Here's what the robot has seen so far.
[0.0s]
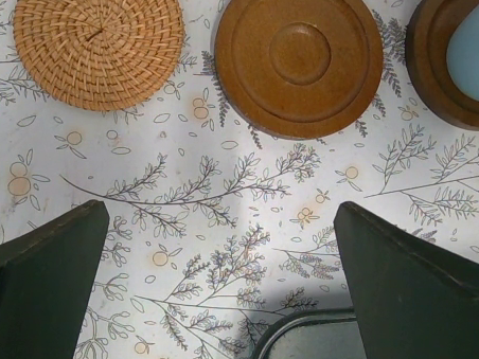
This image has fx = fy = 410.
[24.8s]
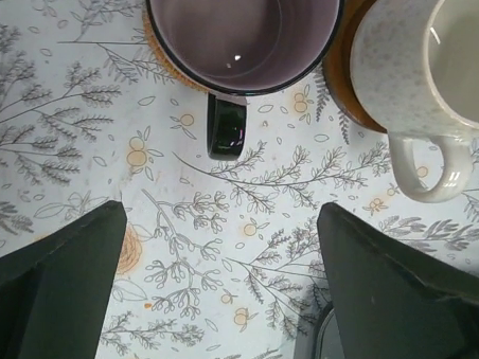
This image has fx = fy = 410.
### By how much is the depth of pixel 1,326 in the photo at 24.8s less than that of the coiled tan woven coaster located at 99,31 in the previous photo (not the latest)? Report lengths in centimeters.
16.8 cm

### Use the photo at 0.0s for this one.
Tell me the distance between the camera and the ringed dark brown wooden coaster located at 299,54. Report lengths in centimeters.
26.0 cm

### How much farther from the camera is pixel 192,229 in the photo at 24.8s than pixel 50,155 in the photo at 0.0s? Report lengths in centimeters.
4.8 cm

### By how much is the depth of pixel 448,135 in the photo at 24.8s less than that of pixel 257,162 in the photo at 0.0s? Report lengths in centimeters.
4.9 cm

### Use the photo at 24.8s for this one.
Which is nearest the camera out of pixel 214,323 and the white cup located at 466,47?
the white cup located at 466,47

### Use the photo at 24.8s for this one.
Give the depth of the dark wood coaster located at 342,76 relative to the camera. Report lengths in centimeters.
27.1 cm

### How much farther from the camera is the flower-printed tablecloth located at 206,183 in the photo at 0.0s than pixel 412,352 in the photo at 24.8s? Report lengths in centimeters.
17.9 cm

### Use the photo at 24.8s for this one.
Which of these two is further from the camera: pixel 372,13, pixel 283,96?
pixel 283,96

